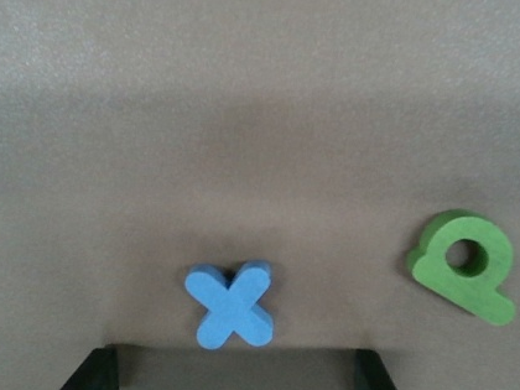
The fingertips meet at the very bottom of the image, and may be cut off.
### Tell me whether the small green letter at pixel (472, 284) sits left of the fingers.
no

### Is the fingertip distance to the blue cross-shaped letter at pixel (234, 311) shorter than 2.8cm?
no

